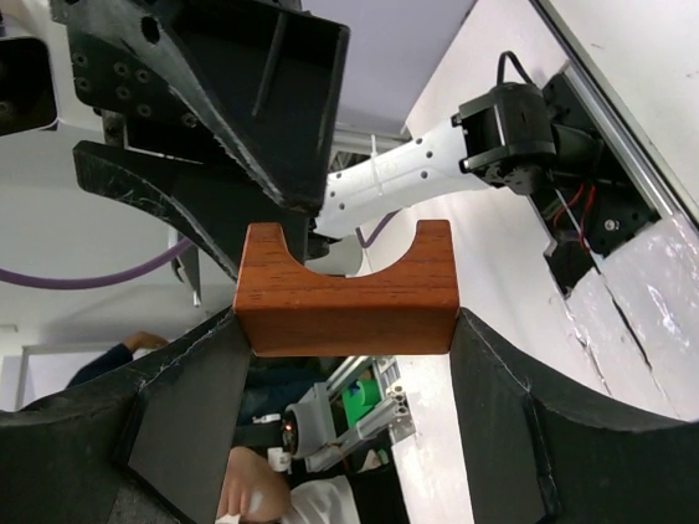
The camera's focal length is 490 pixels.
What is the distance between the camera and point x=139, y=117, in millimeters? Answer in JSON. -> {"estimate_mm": 205}
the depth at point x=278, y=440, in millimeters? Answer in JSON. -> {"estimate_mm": 1023}
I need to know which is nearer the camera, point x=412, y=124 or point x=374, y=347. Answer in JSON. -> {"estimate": "point x=374, y=347"}
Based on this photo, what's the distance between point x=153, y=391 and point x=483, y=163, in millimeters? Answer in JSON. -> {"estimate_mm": 375}
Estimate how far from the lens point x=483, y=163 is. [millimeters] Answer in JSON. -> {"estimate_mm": 412}
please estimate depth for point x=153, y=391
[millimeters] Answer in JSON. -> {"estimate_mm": 84}
